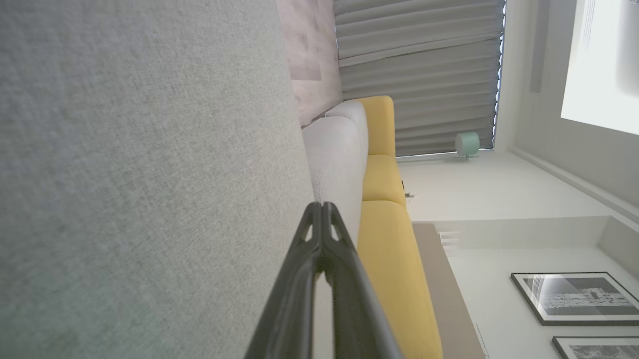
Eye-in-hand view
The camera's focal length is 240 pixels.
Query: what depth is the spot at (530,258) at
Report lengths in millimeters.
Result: about 1780 millimeters
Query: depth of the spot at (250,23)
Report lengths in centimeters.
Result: about 23.9 centimeters
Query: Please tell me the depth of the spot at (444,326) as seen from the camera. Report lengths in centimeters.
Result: about 112.0 centimeters
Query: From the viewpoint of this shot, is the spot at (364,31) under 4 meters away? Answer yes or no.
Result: yes
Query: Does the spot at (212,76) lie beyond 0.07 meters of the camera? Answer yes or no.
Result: yes
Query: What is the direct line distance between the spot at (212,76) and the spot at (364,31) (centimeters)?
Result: about 360.5 centimeters
